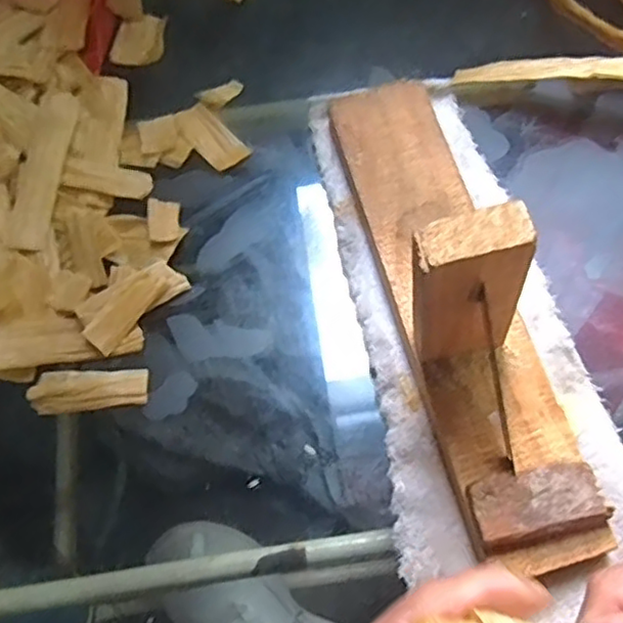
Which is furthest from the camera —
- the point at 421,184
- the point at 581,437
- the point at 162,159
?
the point at 162,159

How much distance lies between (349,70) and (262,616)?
42.6cm

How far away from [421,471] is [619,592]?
0.355ft

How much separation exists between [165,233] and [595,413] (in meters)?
0.251

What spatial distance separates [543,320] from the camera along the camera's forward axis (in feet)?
1.140

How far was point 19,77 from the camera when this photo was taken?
0.423 metres

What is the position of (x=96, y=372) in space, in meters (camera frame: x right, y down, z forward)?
(-0.110, 0.033, 0.359)

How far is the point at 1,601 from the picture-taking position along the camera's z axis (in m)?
0.409

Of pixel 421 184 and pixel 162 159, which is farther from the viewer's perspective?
pixel 162 159

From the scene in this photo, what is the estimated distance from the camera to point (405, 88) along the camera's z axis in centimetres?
39.8

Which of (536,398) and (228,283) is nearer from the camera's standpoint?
(536,398)

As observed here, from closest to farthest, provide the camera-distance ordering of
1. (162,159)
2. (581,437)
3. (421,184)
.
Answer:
1. (581,437)
2. (421,184)
3. (162,159)

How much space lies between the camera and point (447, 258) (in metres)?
0.239

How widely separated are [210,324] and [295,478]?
1.303 feet

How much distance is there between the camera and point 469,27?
56.8 cm

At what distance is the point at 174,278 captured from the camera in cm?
37.7

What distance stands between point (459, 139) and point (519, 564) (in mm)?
242

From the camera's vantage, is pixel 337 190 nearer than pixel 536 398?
No

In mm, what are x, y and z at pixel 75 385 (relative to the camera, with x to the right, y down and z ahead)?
(-120, 39, 356)

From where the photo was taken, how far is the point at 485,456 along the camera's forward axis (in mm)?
307

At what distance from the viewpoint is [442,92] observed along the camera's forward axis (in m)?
0.412

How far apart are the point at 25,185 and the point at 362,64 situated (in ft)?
0.722

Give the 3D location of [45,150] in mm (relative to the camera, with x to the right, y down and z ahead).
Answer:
(-152, -92, 403)
